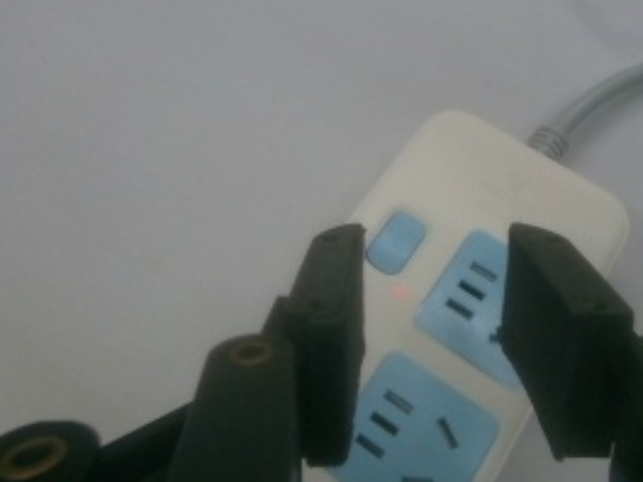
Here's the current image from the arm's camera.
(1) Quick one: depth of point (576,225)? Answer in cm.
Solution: 14.6 centimetres
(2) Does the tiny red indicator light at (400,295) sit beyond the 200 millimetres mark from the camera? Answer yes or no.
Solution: No
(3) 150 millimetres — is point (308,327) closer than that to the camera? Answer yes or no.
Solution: Yes
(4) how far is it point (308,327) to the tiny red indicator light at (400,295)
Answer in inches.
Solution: 2.9 inches
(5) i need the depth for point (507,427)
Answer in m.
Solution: 0.129 metres
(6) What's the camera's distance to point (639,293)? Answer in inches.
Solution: 6.5 inches
